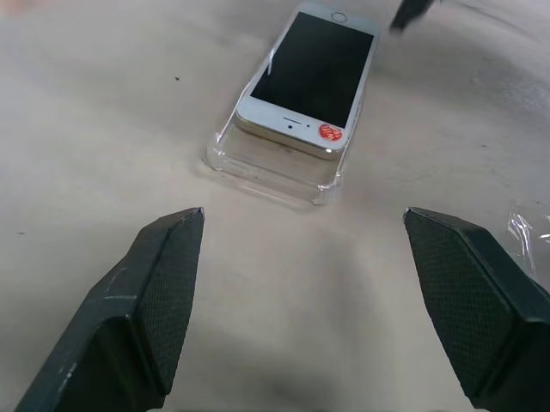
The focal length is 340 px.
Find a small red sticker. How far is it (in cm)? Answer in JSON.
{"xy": [331, 133], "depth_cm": 15.0}
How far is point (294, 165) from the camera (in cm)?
14.7
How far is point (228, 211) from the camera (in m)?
0.13
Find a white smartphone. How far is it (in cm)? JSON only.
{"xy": [301, 103], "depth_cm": 15.8}
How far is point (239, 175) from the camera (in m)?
0.14
